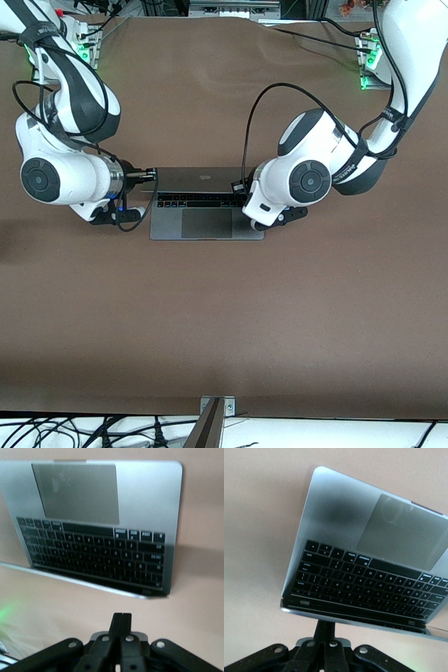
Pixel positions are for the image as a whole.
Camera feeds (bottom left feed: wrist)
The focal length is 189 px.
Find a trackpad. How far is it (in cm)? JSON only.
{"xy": [76, 492], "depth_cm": 27.6}
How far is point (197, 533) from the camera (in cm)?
26.1
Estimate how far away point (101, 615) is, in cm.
42.3
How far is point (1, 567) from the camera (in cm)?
44.6
